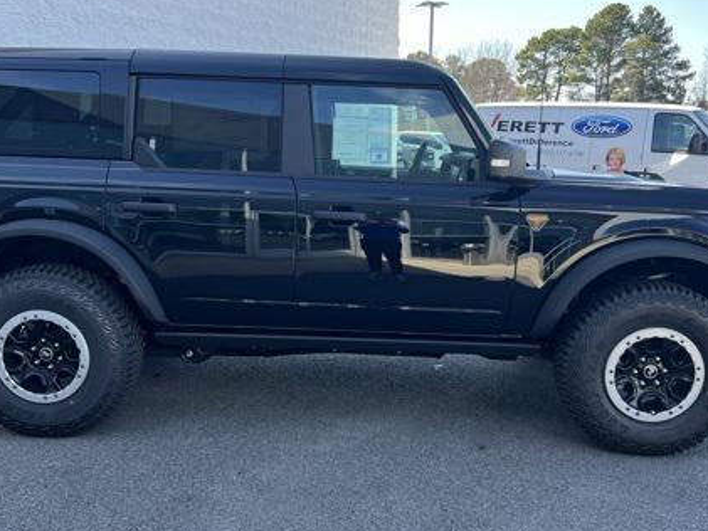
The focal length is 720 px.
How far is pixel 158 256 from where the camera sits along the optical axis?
146 inches

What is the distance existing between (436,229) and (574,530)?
1529 mm

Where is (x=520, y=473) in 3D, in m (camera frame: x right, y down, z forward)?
(0.80, 1.00, 3.45)

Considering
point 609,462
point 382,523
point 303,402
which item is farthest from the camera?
point 303,402

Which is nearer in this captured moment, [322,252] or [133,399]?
[322,252]

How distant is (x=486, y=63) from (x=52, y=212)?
1887 inches

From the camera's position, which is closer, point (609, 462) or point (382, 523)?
point (382, 523)

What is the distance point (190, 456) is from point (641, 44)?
51.8m

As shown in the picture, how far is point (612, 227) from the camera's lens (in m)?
3.60

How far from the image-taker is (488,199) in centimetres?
363

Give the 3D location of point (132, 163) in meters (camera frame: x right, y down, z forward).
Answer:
(-1.13, -0.52, 3.72)

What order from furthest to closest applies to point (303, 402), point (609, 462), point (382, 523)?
point (303, 402) → point (609, 462) → point (382, 523)

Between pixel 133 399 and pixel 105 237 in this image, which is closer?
pixel 105 237

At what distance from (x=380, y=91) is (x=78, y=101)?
1.55 metres

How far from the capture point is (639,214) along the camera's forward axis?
11.8 ft

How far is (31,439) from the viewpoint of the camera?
378 centimetres

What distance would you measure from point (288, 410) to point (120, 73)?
2.05 metres

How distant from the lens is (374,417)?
13.5 ft

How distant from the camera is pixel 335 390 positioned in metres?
4.55

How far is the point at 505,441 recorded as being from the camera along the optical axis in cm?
382

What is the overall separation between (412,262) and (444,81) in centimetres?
95

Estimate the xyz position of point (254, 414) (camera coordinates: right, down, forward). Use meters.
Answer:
(-0.57, 0.85, 4.15)

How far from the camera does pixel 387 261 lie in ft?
12.0
